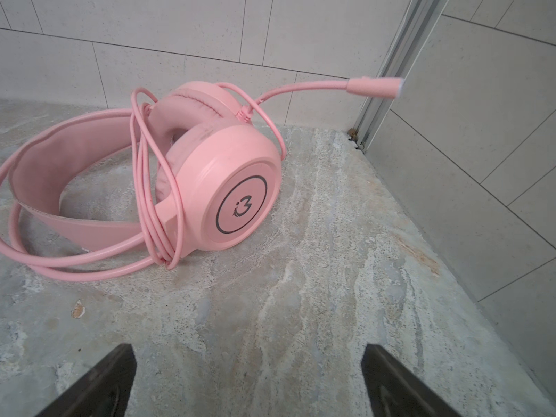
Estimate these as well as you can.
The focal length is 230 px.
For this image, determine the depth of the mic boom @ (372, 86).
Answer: Its depth is about 147 millimetres.
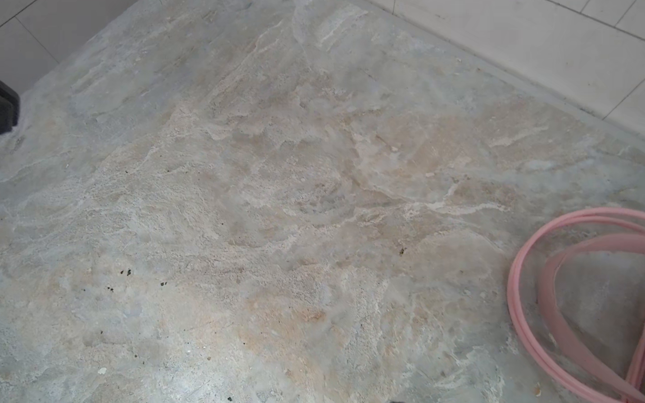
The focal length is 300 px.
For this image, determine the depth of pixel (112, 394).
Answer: Its depth is about 292 millimetres.
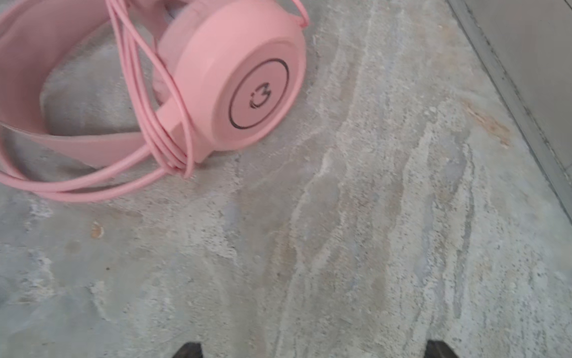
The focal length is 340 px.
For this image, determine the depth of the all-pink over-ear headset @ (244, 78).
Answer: Its depth is about 200 millimetres.
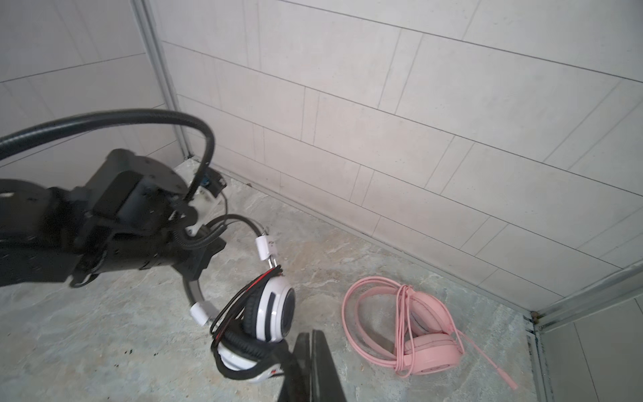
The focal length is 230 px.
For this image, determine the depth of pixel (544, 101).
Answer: Its depth is about 359 millimetres.
